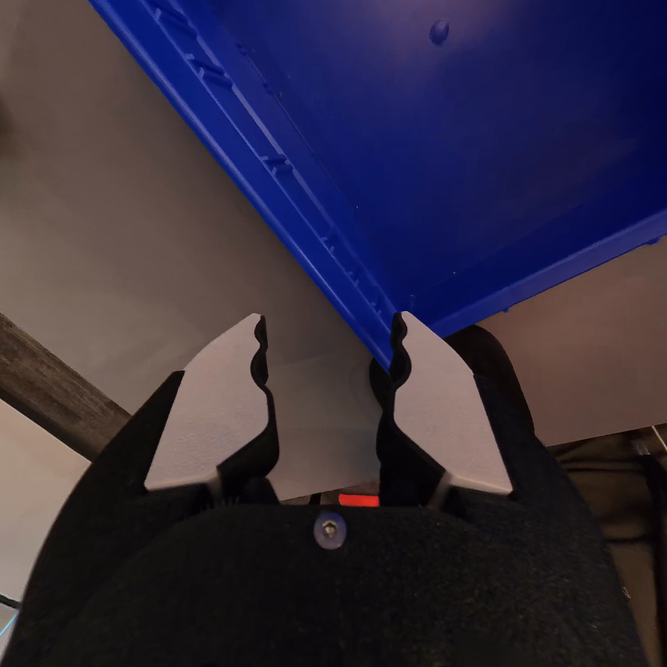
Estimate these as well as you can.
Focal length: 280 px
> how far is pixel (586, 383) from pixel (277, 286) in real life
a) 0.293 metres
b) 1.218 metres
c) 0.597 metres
a) 0.293 metres
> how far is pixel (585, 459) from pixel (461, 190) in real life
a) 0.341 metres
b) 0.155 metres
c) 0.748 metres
a) 0.341 metres
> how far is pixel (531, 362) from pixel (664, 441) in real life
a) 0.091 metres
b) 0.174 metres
b) 0.174 metres
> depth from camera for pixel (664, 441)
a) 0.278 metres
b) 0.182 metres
a) 0.278 metres
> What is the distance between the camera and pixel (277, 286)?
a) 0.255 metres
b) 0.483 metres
a) 0.255 metres
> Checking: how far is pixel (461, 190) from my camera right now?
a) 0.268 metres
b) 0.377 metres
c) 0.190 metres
c) 0.190 metres
